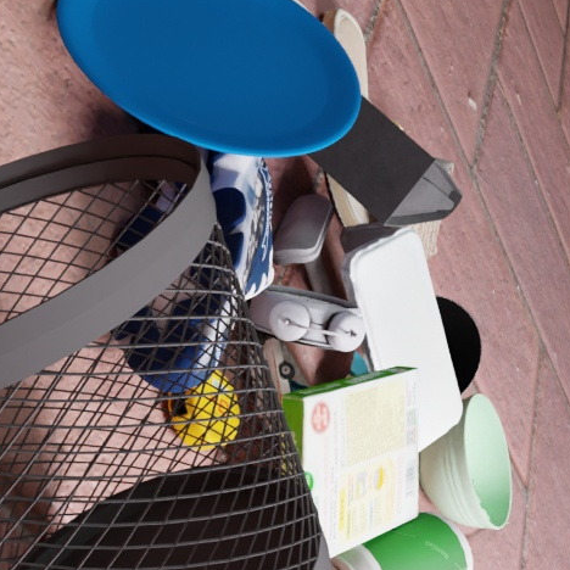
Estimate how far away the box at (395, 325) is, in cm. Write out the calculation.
Edges: (377, 240), (432, 444)
True span parallel to the image plane ≈ 20.1 cm
Span in pixels = √((432 − 377)² + (444 − 240)²) = 211 px
Focal length ≈ 1120 px
Depth = focal length × true span / span in pixels = 1120 × 20.1 / 211 = 106.7 cm
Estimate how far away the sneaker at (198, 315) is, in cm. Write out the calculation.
Edges: (205, 152), (205, 380)
True span parallel to the image plane ≈ 16.8 cm
Span in pixels = 380 − 152 = 228 px
Depth = focal length × true span / span in pixels = 1120 × 16.8 / 228 = 82.5 cm
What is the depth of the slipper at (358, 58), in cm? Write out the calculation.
Edges: (343, 9), (350, 226)
True span parallel to the image plane ≈ 23.3 cm
Span in pixels = √((350 − 343)² + (226 − 9)²) = 217 px
Depth = focal length × true span / span in pixels = 1120 × 23.3 / 217 = 120.3 cm
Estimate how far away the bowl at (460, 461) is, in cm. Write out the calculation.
Edges: (476, 393), (476, 529)
True span parallel to the image plane ≈ 15.1 cm
Span in pixels = 529 − 393 = 136 px
Depth = focal length × true span / span in pixels = 1120 × 15.1 / 136 = 124.4 cm
